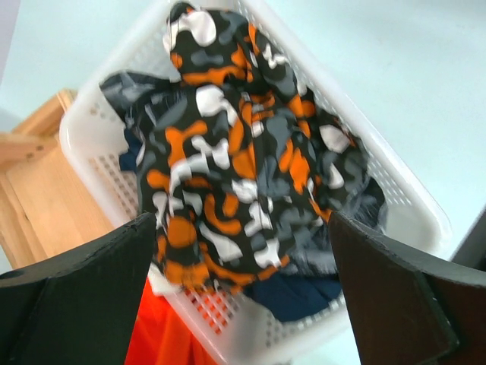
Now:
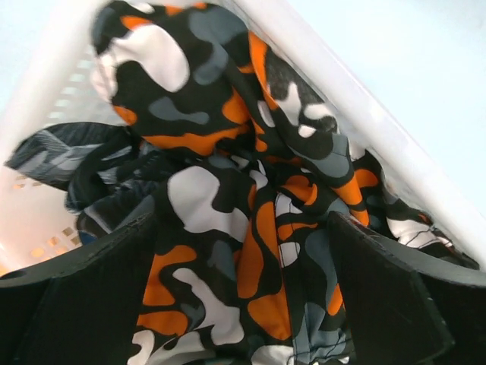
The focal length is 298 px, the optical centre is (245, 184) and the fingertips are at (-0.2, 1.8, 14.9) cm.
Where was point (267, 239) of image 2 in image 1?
[247, 120]
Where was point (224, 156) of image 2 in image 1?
[228, 85]
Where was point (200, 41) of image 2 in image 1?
[224, 21]
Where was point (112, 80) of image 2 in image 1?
[174, 39]
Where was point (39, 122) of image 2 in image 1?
[123, 65]
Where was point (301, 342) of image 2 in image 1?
[261, 180]
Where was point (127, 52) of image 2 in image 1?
[186, 23]
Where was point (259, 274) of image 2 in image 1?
[240, 140]
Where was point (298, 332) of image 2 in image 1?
[260, 173]
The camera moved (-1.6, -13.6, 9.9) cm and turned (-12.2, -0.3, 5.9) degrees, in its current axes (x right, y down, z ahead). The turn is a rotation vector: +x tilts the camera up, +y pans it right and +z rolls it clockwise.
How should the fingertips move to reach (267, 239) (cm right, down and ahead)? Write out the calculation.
Same point in image 1: (247, 120)
Lens distortion: small
Without the rotation = (247, 120) rotated by (12.2, 0.3, -5.9) degrees = (238, 49)
Parallax in y = 49 - 239 = -190 px
Pixels from centre = 49 - 184 = -135 px
Depth = (focal length * move down - pixels from centre * move ahead) / parallax = (298 * (-13.6) - (-135) * 9.9) / (-190) = (-4052.8 - (-1336.5)) / (-190) = -2716.3 / (-190) = 14.3 cm
Right of the camera = (x - centre x) * depth / focal length = (267 - 245) * 14.3 / 298 = 1.1 cm
Down from the camera = (y - centre y) * depth / focal length = (239 - 184) * 14.3 / 298 = 2.6 cm
From the fingertips = (right, down, depth) - fingertips = (1.1, 2.6, 14.3) - (-0.2, 1.8, 14.9) = (1.3, 0.8, -0.6) cm
Between the fingers? yes
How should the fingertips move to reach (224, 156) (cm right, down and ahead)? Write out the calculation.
Same point in image 1: (228, 85)
Lens distortion: small
Without the rotation = (228, 85) rotated by (12.2, 0.3, -5.9) degrees = (213, 11)
Parallax in y = 11 - 156 = -145 px
Pixels from centre = 11 - 184 = -173 px
Depth = (focal length * move down - pixels from centre * move ahead) / parallax = (298 * (-13.6) - (-173) * 9.9) / (-145) = (-4052.8 - (-1712.7)) / (-145) = -2340.1 / (-145) = 16.1 cm
Right of the camera = (x - centre x) * depth / focal length = (224 - 245) * 16.1 / 298 = -1.1 cm
Down from the camera = (y - centre y) * depth / focal length = (156 - 184) * 16.1 / 298 = -1.5 cm
From the fingertips = (right, down, depth) - fingertips = (-1.1, -1.5, 16.1) - (-0.2, 1.8, 14.9) = (-0.9, -3.3, 1.2) cm
Between the fingers? no
